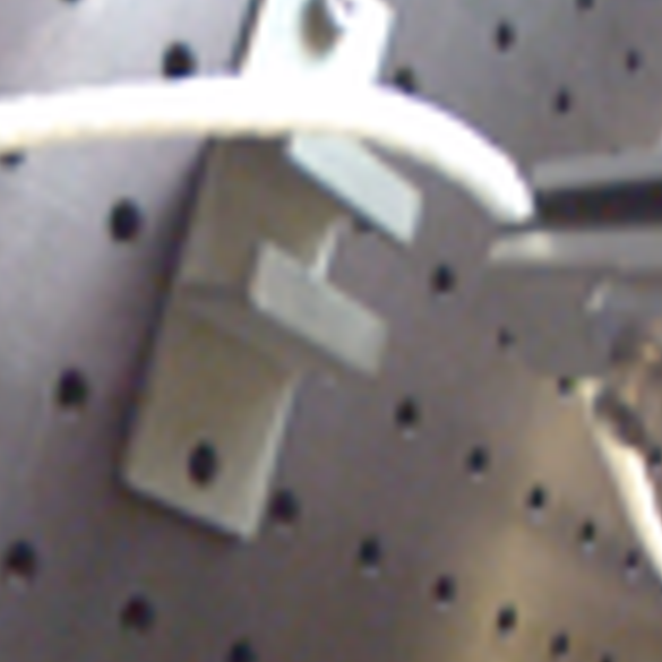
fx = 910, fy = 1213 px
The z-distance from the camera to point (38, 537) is 15.3 cm.
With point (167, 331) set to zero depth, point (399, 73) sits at 3.7 cm.
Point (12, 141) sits 11.9 cm from the camera.
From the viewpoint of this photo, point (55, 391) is 16.7 cm away.
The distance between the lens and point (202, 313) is 16.4 cm.
